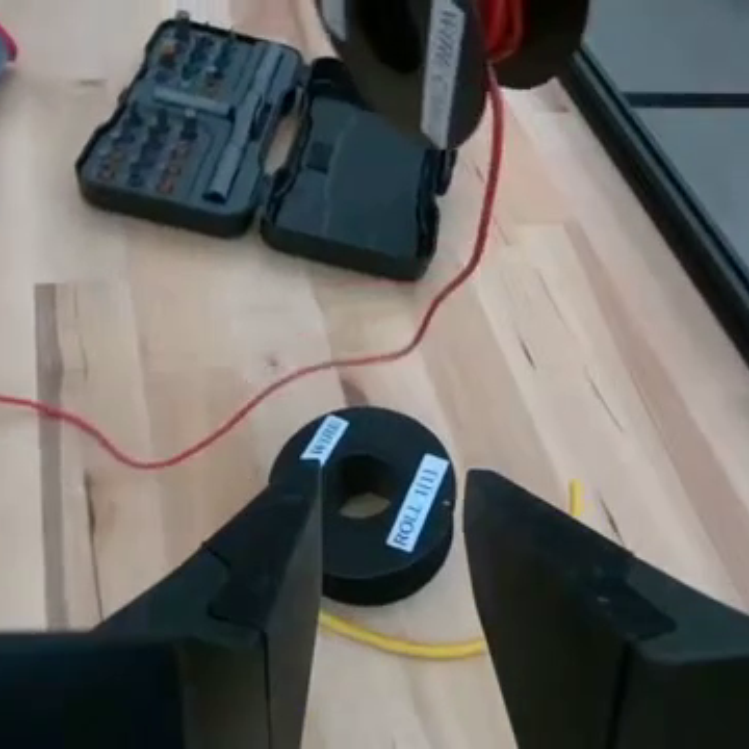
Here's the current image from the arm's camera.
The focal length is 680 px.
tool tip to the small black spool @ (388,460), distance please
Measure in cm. 14.0
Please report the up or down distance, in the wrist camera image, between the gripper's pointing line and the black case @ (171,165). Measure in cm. 3.6 up
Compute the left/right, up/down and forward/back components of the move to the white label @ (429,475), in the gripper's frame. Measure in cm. 2.3 right, 6.2 down and 12.0 forward
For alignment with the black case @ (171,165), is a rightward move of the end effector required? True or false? False
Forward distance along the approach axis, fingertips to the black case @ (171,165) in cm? 27.0
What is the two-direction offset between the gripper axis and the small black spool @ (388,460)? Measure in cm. 0.9 right and 6.0 down
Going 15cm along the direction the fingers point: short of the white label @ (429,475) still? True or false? False
